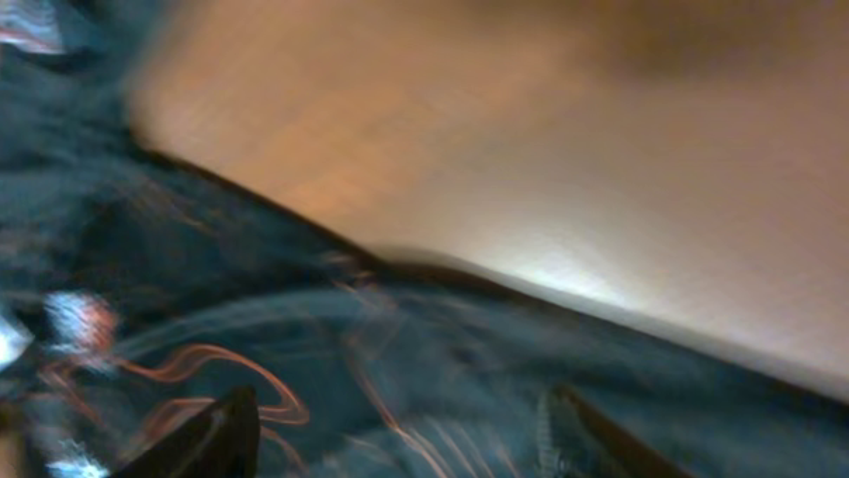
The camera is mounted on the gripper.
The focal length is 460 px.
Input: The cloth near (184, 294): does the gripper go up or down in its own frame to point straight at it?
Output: Down.
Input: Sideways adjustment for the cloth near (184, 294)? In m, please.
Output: Left 0.135 m.
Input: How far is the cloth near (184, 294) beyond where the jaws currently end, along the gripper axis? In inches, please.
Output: 7.1 in.
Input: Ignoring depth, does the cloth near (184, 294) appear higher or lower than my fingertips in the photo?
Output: Higher.
